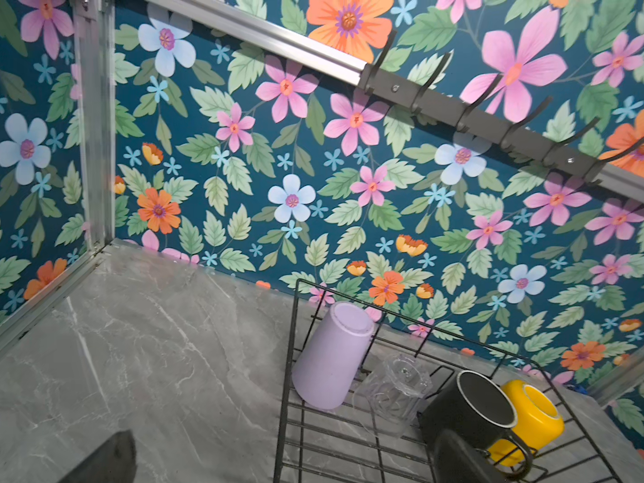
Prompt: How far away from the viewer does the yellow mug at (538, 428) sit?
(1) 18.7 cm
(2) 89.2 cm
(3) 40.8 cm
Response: 3

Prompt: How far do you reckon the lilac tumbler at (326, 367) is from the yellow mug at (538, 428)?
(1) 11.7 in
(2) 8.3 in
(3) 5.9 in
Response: 1

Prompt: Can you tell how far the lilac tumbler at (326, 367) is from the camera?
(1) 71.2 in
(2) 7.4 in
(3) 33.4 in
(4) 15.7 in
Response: 4

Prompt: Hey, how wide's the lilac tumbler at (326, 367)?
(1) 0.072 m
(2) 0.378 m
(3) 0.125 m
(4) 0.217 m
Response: 1

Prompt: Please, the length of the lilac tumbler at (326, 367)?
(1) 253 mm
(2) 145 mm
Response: 2

